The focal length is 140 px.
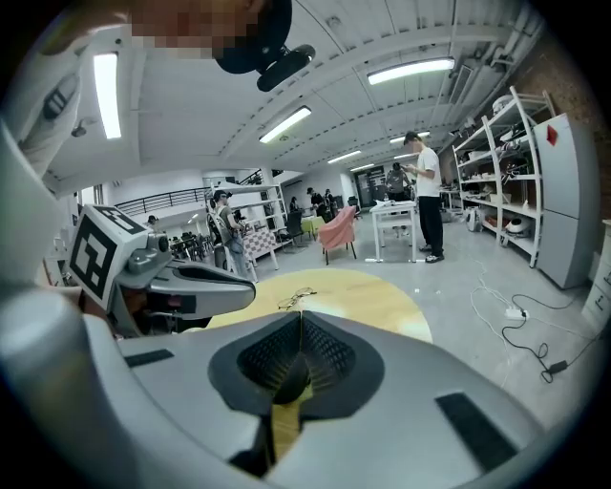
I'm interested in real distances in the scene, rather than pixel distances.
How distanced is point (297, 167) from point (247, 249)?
4.217 m

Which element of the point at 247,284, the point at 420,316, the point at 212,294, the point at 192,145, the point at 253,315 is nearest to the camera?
the point at 212,294

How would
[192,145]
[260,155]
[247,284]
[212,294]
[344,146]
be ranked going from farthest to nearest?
[344,146] > [260,155] > [192,145] > [247,284] > [212,294]

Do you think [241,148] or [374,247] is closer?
[374,247]

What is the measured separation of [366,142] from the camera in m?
4.298

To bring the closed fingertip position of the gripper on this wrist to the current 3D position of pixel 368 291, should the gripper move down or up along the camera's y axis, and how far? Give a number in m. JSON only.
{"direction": "down", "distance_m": 0.089}

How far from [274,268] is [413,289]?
234.4cm

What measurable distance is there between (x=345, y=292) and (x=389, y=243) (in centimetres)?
277.0

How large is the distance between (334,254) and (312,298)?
2.504m

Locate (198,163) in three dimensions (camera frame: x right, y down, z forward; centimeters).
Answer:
(-279.1, -206.0, 302.5)

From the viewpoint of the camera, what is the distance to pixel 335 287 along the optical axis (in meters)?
0.444

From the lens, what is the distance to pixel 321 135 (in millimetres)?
3399

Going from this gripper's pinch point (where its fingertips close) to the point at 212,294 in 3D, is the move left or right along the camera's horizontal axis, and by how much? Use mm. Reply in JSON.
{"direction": "left", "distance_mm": 72}

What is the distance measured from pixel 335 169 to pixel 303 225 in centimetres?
258.0

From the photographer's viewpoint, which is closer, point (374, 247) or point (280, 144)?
point (374, 247)

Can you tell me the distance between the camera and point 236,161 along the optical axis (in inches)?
142.40

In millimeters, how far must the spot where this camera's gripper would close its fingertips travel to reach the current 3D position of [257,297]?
431

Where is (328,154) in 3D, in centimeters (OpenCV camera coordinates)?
(93.4, -321.4, 477.3)

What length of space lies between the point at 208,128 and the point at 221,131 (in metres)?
0.291

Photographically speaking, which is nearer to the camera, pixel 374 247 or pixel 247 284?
pixel 247 284

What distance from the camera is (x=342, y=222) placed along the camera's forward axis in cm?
223.2

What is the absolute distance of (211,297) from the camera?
0.107 meters

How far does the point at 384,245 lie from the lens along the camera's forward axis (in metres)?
2.581

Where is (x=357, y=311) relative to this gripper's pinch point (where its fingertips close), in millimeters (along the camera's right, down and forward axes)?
(137, 116, 207)

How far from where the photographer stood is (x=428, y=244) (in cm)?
185.2

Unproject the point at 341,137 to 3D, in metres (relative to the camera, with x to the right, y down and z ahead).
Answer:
(1.127, -3.118, 3.660)

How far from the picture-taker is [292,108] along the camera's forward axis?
2.056 metres
